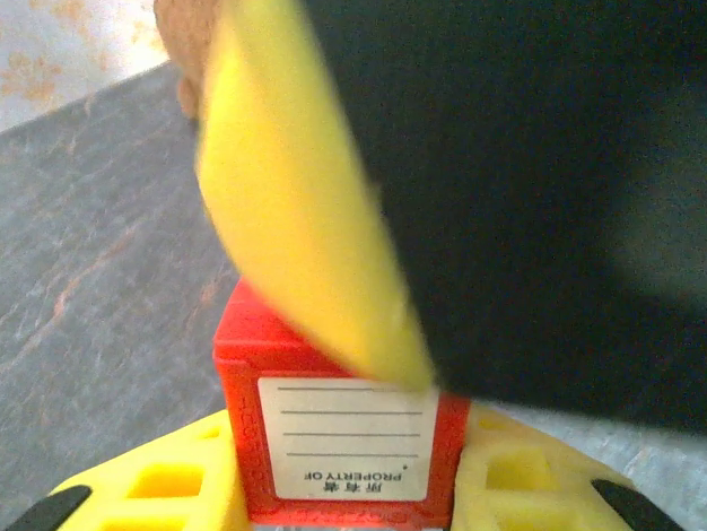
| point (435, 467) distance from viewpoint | 71 mm |
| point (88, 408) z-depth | 274 mm |
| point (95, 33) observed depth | 469 mm |
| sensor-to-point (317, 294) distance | 38 mm |
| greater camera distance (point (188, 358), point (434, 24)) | Point (188, 358) |
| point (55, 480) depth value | 249 mm |
